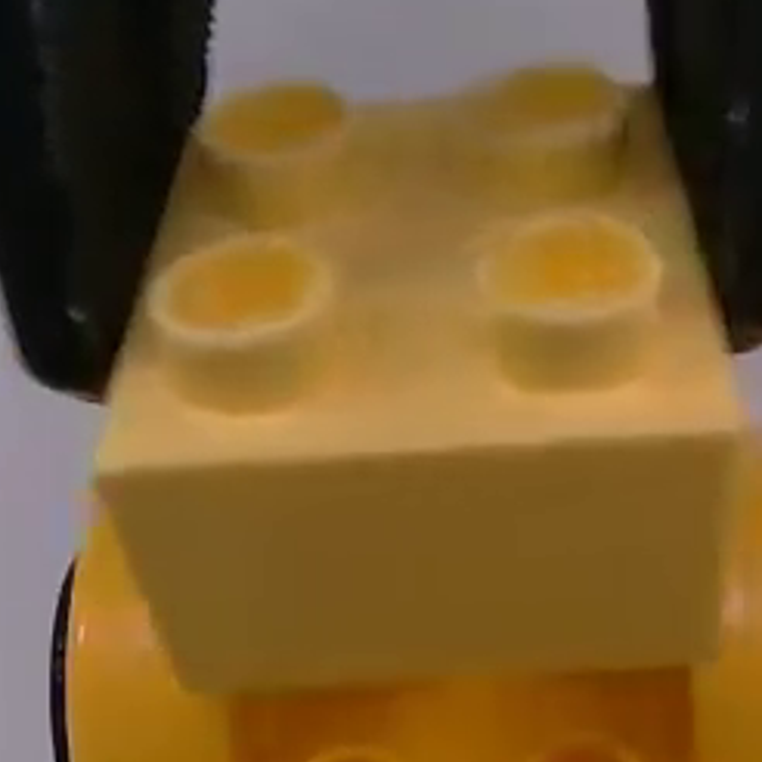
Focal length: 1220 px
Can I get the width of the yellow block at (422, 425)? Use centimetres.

About 3.2 centimetres, judging by the image.

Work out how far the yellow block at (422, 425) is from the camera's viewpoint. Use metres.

That's 0.060 metres.

